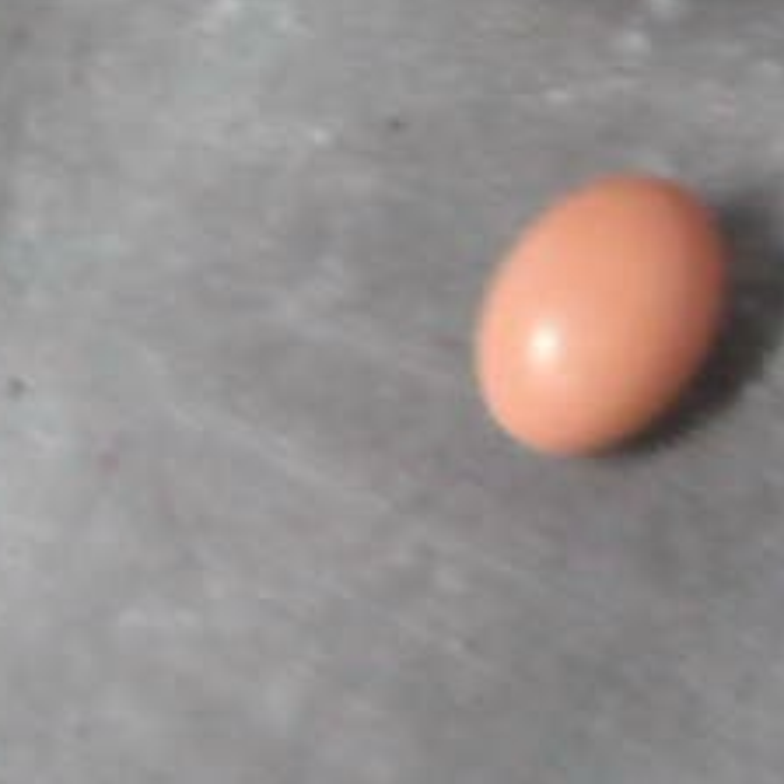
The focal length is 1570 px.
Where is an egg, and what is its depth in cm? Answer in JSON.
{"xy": [600, 313], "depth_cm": 30.2}
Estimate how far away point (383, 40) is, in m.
0.405
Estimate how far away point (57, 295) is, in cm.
43.1
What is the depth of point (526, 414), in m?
0.313
